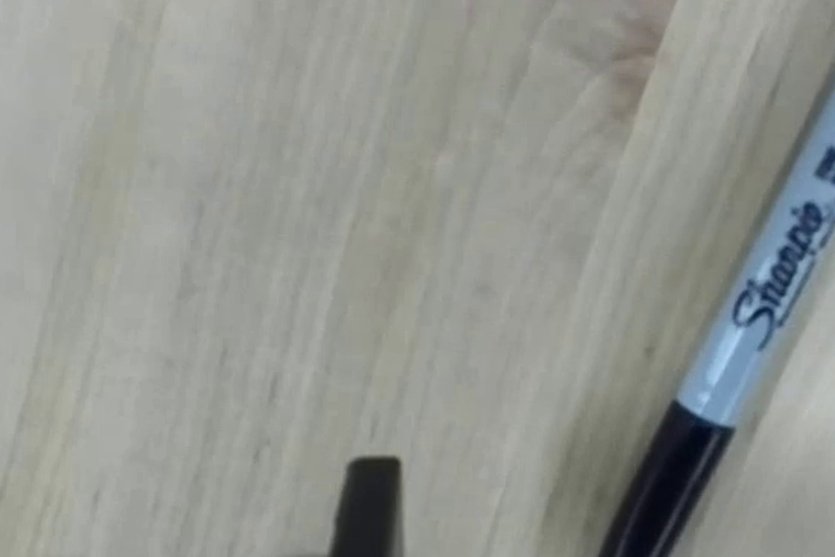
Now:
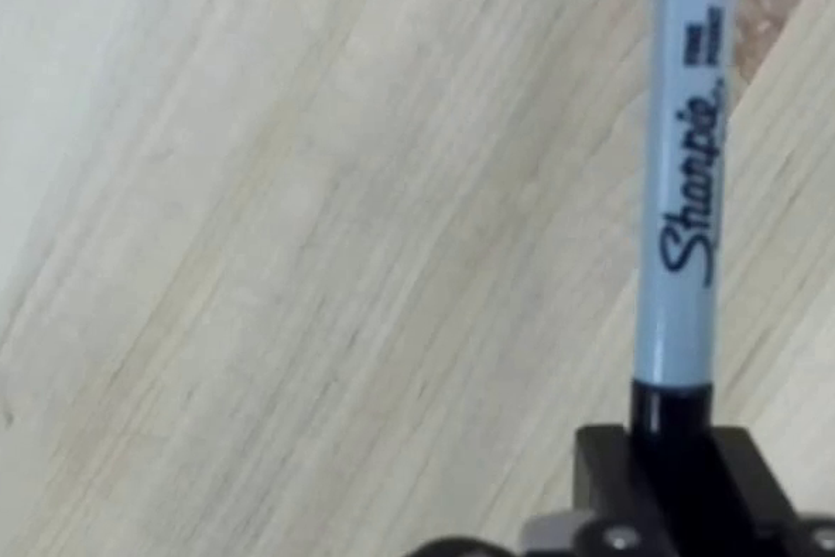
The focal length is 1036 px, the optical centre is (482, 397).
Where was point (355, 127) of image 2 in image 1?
[204, 131]
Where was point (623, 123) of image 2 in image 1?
[541, 48]
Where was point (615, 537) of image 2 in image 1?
on the gripper
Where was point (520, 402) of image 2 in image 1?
[494, 416]
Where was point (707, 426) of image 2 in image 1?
moved
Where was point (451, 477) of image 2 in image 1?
[434, 519]
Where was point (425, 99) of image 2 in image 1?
[283, 74]
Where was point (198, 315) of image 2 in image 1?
[77, 405]
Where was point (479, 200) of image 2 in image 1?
[384, 186]
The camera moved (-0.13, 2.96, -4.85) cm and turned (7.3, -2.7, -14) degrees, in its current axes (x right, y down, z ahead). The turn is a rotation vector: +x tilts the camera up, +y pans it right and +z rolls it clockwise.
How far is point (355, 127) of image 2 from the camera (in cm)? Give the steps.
In image 1: (204, 131)
Lens distortion: small
Without the rotation = (204, 131) rotated by (-7.3, 2.7, 14) degrees = (316, 218)
Disparity in y = 218 − 127 = 91 px
Pixels from centre = 218 − 397 = -179 px
Depth = (focal length × move down − pixels from centre × move ahead) ÷ disparity = (1036 × 2.96 − (-179) × (-4.85)) ÷ 91 = (3066.56 − 868.15) ÷ 91 = 2198.41 ÷ 91 = 24.2 cm
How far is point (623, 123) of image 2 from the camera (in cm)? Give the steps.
In image 1: (541, 48)
Lens distortion: small
Without the rotation = (541, 48) rotated by (-7.3, 2.7, 14) degrees = (652, 216)
Disparity in y = 216 − 123 = 93 px
Pixels from centre = 216 − 397 = -181 px
Depth = (focal length × move down − pixels from centre × move ahead) ÷ disparity = (1036 × 2.96 − (-181) × (-4.85)) ÷ 93 = (3066.56 − 877.85) ÷ 93 = 2188.71 ÷ 93 = 23.5 cm
